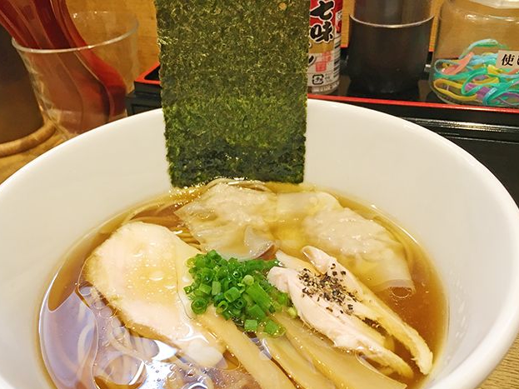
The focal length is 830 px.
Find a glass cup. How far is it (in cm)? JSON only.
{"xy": [87, 72], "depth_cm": 51.0}
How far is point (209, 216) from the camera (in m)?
0.43
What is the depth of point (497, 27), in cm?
42.7
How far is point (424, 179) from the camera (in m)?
0.38
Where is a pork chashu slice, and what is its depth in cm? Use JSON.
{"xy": [152, 286], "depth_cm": 38.2}
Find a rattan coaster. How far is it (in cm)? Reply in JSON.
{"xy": [0, 147], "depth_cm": 58.8}
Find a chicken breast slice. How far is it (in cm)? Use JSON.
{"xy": [334, 317], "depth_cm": 35.0}
